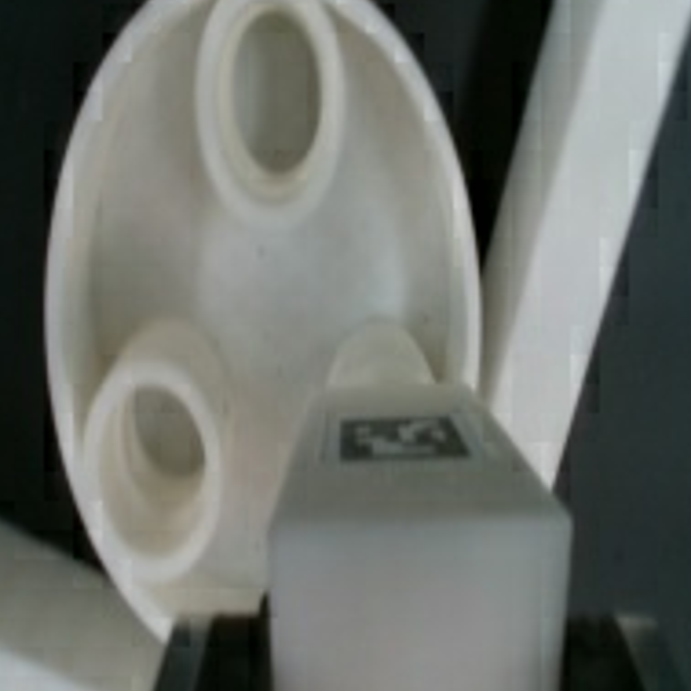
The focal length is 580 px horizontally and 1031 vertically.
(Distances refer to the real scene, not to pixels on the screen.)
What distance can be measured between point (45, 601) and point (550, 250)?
0.14 m

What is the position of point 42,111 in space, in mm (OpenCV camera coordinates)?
(-80, -35, 156)

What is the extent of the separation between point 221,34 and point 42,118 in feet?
0.17

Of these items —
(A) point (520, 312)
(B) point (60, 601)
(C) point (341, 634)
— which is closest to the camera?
(C) point (341, 634)

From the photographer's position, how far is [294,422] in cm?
16.9

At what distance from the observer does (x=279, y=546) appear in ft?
0.24

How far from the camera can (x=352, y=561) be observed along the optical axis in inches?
2.83

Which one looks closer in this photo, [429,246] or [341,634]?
[341,634]

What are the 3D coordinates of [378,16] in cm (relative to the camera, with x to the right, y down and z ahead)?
(0.8, -4.2, 13.1)

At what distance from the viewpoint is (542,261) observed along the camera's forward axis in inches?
5.47

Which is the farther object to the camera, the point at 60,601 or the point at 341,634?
the point at 60,601

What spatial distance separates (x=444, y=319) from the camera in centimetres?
15.5

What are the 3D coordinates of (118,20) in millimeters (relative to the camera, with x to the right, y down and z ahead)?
(-59, -48, 154)

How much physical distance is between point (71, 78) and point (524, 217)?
120 mm

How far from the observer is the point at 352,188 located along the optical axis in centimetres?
16.0

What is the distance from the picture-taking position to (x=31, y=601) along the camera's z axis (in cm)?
15.9

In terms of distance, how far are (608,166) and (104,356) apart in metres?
0.14

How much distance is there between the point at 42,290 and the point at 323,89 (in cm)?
8.4

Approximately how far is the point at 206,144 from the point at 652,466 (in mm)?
147

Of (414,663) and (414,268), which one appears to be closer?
(414,663)

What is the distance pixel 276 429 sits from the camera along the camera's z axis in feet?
0.55

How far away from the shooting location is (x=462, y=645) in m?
0.07

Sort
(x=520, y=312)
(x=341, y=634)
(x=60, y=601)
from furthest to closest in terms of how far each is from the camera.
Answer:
(x=60, y=601)
(x=520, y=312)
(x=341, y=634)
